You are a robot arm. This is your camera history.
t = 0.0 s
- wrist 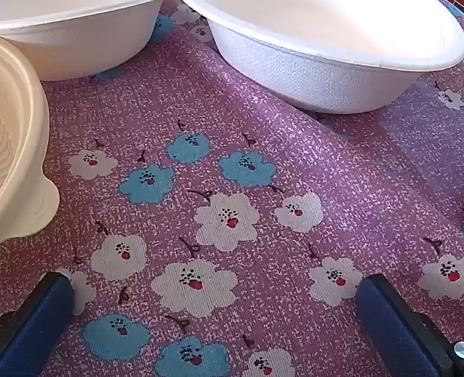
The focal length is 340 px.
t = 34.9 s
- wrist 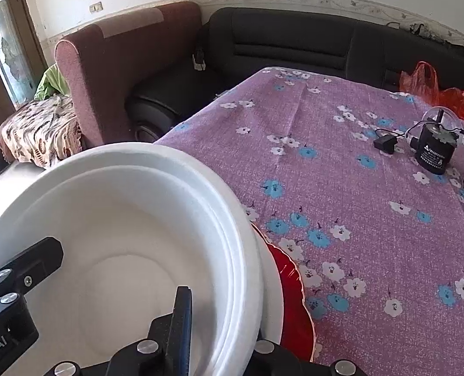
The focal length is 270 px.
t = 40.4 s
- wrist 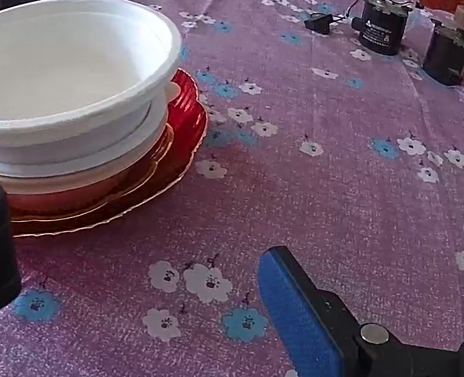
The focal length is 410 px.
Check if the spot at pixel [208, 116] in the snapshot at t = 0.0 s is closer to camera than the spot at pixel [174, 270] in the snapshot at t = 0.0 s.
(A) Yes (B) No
(B)
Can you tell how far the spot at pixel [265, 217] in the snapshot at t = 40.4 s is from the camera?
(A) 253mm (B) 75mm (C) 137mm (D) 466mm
(A)
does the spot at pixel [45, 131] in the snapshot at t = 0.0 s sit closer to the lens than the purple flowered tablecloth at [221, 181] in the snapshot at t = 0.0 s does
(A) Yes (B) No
(A)
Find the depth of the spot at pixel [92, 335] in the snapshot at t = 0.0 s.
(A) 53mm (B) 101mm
(B)
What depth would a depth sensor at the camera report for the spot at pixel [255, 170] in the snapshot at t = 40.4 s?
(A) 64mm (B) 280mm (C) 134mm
(B)
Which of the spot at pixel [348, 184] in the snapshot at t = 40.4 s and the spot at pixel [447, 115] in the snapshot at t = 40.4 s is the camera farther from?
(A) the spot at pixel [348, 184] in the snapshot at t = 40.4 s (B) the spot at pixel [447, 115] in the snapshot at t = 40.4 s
(B)
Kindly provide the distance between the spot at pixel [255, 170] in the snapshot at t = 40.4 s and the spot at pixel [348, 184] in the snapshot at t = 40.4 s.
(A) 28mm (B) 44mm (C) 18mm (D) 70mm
(D)
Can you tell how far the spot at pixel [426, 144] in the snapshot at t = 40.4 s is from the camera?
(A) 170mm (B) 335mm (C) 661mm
(B)
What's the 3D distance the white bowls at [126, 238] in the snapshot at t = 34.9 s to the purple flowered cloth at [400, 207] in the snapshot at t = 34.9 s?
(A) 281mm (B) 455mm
(A)
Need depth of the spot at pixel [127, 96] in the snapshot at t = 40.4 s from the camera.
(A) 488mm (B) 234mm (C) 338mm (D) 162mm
(D)
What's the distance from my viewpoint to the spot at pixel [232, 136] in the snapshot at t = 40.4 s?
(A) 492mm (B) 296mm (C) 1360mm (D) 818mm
(B)
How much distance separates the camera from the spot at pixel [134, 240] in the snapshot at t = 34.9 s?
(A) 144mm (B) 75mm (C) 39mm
(A)
